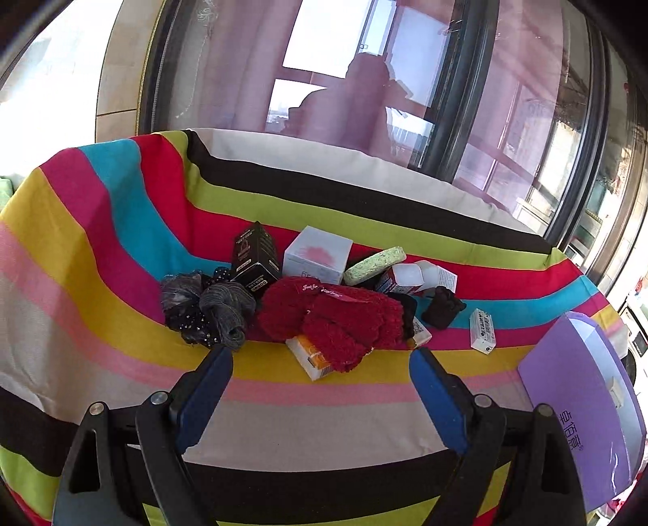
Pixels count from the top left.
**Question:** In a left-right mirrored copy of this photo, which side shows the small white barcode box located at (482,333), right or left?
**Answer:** left

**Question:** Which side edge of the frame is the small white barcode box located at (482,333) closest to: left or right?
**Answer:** right

